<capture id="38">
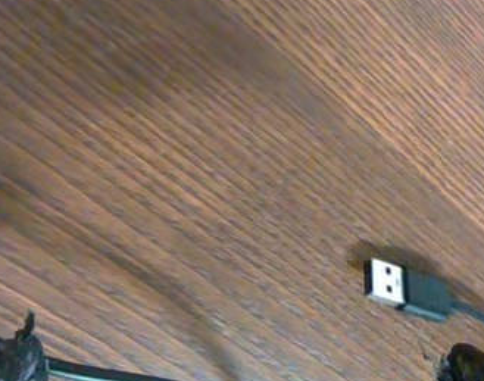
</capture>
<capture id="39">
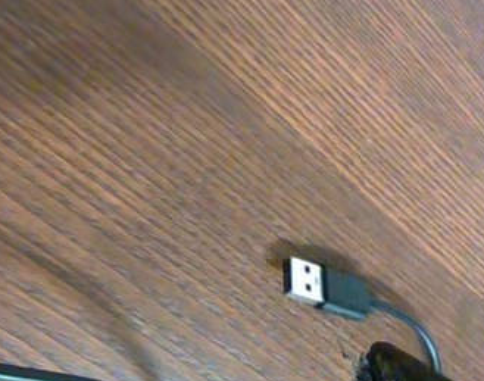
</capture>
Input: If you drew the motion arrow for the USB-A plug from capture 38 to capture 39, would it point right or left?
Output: left
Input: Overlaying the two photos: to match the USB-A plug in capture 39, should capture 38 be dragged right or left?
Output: left
